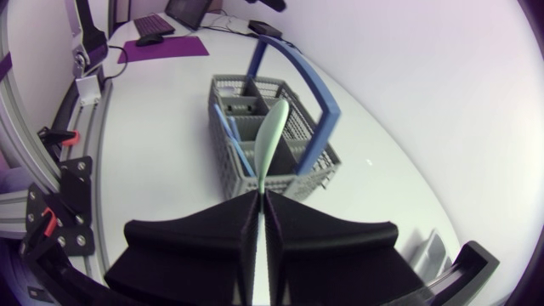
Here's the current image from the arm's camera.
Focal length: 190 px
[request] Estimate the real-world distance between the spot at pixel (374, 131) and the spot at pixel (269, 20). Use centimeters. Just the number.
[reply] 104.1
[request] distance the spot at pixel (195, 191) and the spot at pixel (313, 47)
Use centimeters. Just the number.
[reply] 93.1
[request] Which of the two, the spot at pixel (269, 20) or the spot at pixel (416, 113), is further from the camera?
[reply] spot at pixel (269, 20)
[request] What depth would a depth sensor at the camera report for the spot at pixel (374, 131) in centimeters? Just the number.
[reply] 62.0
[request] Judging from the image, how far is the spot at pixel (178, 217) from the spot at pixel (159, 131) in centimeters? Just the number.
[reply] 18.8
